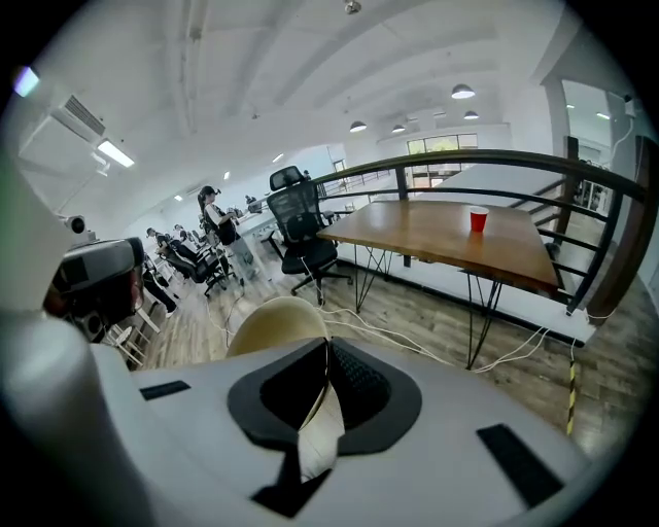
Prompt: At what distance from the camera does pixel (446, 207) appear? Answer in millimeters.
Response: Close to 693 mm.

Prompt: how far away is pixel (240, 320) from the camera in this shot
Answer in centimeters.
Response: Roughly 157.7 cm from the viewpoint.

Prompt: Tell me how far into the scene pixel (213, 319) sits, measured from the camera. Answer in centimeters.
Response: Roughly 172.9 cm from the viewpoint.

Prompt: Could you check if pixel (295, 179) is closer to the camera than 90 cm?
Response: no

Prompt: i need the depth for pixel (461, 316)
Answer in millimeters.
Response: 875 mm, roughly.

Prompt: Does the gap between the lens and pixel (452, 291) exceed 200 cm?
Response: no

